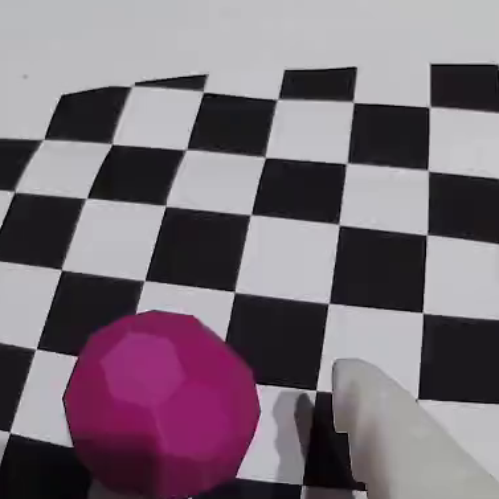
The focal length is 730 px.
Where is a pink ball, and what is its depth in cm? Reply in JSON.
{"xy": [162, 408], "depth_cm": 10.8}
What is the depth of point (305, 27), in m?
0.20
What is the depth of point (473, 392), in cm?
13.7
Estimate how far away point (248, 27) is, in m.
0.20
